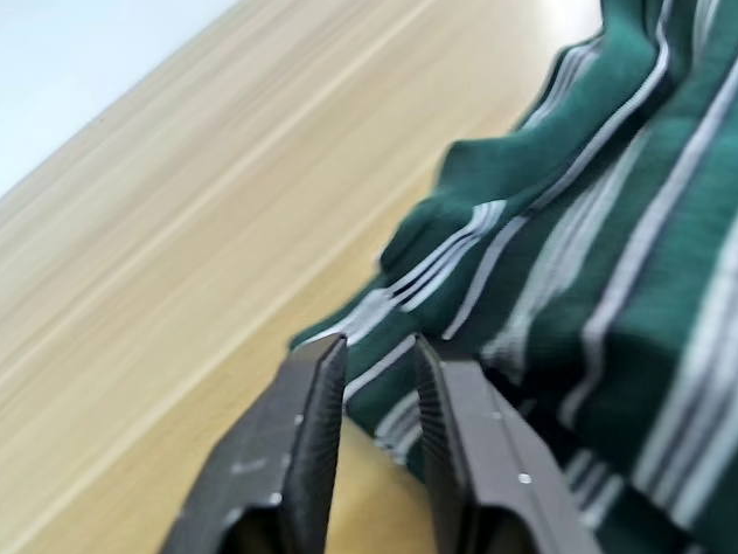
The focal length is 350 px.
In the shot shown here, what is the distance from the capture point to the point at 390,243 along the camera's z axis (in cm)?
11.9

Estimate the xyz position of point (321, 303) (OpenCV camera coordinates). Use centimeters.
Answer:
(-1.9, 1.1, 14.1)

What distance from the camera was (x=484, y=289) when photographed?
9.1 centimetres

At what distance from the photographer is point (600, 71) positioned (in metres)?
0.13

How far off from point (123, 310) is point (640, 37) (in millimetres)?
274

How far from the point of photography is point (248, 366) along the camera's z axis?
140mm

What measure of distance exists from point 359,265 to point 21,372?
0.23m

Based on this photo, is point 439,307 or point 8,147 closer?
point 439,307

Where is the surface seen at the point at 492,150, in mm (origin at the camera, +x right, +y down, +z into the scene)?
(38, -38, 110)

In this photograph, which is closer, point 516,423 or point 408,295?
point 516,423

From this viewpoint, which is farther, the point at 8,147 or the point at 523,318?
the point at 8,147

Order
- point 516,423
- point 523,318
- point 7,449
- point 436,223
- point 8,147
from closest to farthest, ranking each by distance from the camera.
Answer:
point 516,423, point 523,318, point 436,223, point 7,449, point 8,147

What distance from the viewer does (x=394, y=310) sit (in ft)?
0.33

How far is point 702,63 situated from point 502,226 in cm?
9.2

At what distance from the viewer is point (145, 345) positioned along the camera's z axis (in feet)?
0.58

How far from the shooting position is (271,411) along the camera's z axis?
0.06 meters

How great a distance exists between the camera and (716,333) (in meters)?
0.07

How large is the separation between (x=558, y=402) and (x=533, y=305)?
2.1 cm

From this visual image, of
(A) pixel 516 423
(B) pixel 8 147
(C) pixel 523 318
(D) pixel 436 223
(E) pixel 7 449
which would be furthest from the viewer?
(B) pixel 8 147

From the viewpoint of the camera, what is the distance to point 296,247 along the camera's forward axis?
0.17 m

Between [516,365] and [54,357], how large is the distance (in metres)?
0.25

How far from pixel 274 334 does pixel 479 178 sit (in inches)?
3.78

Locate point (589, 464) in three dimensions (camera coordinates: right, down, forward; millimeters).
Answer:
(41, 35, 63)
